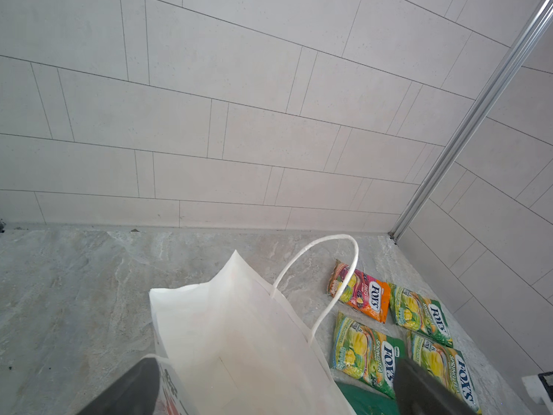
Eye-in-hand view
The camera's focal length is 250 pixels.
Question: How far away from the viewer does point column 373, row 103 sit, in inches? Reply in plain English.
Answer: About 26.7 inches from the camera.

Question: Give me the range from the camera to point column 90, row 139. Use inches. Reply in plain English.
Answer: 22.3 inches from the camera.

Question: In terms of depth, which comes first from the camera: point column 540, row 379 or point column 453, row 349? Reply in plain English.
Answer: Point column 540, row 379 is nearer the lens.

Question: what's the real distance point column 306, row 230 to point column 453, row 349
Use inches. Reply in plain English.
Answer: 19.8 inches or so.

